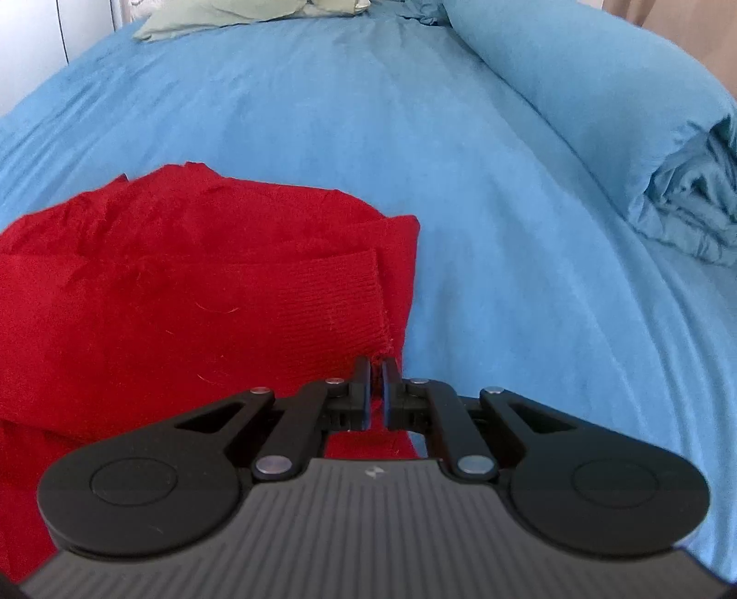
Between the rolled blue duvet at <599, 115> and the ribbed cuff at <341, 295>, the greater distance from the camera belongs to the rolled blue duvet.
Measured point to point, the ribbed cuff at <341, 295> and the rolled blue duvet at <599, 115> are 36 cm apart.
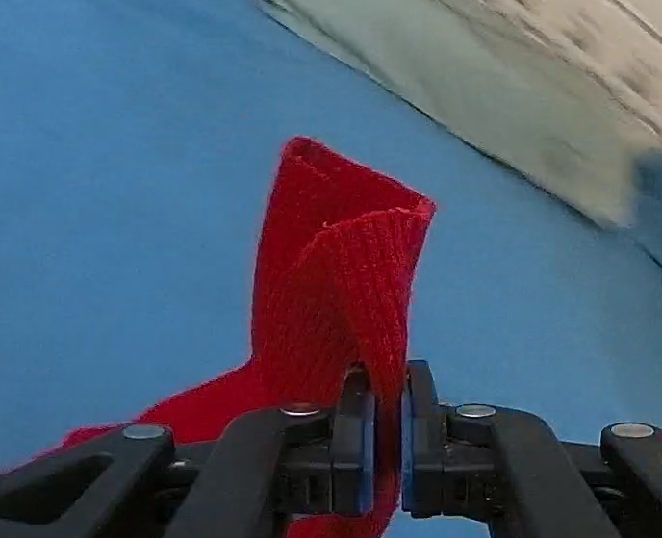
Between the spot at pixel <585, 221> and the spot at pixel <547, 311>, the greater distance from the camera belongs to the spot at pixel <585, 221>.
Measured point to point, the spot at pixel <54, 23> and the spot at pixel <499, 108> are 65 cm apart.
